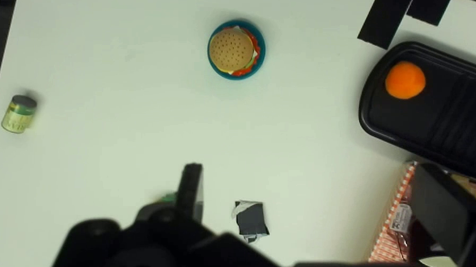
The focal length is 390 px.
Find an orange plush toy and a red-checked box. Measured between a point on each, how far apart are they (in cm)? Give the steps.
Orange plush toy: pixel (406, 80), depth ≈ 57.2 cm
Red-checked box: pixel (386, 249), depth ≈ 64.3 cm
Gap across the image ≈ 27.1 cm
Depth gap = 64.3 − 57.2 = 7.1 cm
Total distance = √(gap across the image² + depth gap²) = √(27.1² + 7.1²) = 28.0 cm
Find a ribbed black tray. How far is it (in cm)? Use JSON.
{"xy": [465, 117], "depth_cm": 60.2}
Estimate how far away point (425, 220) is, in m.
0.15
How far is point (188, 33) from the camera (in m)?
0.68
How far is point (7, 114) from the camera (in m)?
0.75
